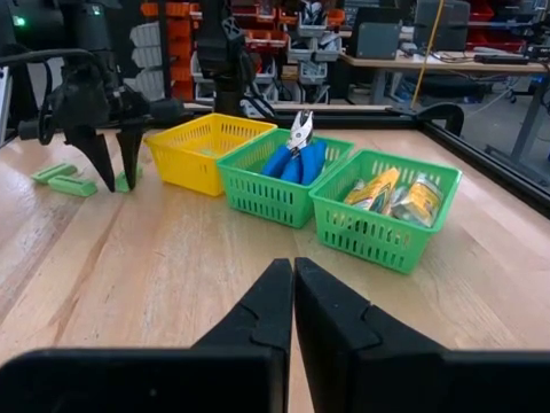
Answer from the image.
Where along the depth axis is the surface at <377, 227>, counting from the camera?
12.6 inches
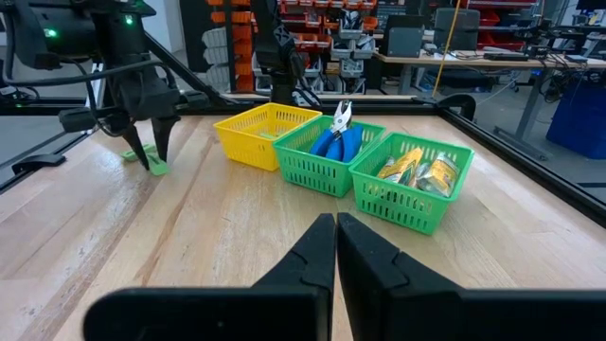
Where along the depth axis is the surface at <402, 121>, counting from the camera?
26.8 inches
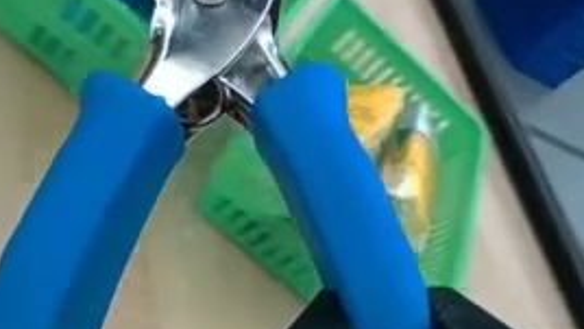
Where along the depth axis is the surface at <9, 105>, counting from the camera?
10.6 inches
